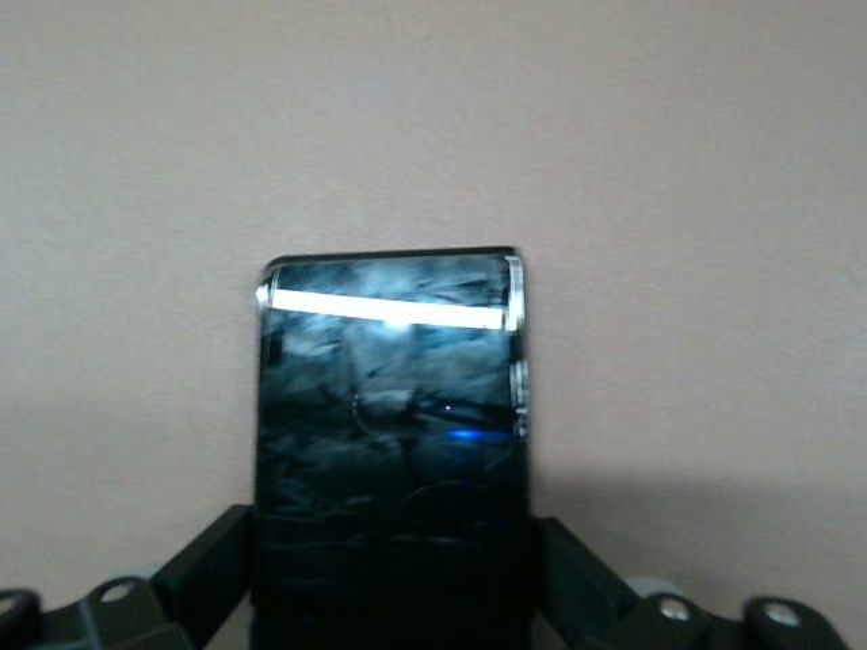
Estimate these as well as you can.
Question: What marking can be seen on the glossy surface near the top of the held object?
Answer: A bright white band of reflected light runs across it.

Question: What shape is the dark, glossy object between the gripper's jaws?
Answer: It is a rectangle with rounded corners.

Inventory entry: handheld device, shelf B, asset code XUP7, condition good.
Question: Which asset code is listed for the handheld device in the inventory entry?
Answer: The asset code listed is XUP7.

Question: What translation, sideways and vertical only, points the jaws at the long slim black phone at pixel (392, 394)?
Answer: 0.1 centimeters to the left, then 4.5 centimeters up.

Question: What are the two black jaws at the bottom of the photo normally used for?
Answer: They are normally used for gripping and holding objects.

